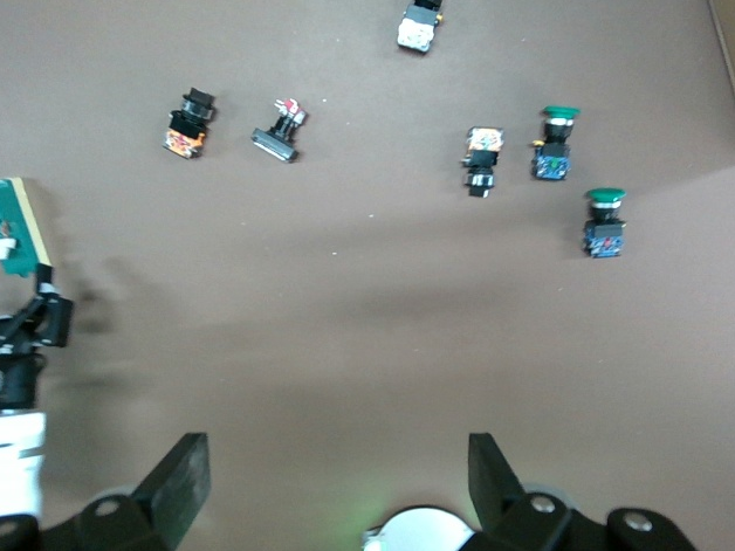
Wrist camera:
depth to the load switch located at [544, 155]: 0.51 meters.
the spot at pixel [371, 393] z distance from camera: 0.64 meters.
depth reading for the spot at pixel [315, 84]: 0.52 meters.
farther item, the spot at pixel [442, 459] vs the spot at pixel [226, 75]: The spot at pixel [442, 459].
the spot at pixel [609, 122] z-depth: 0.51 meters.
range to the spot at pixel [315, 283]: 0.60 meters.
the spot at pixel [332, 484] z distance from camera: 0.70 meters.
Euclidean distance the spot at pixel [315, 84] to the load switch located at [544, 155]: 0.27 meters.
